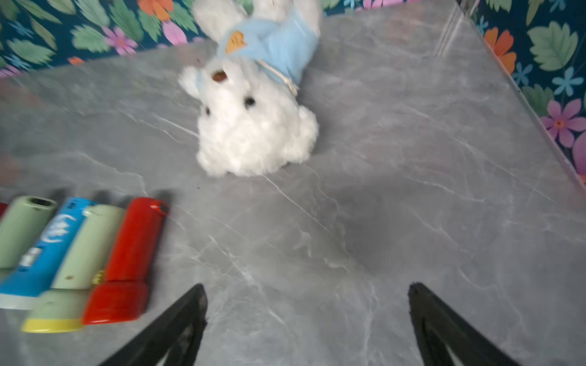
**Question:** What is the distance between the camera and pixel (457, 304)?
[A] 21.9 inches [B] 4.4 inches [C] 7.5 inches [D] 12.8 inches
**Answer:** [C]

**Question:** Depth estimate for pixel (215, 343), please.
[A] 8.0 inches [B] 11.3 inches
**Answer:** [A]

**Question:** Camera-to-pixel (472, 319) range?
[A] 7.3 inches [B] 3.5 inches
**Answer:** [A]

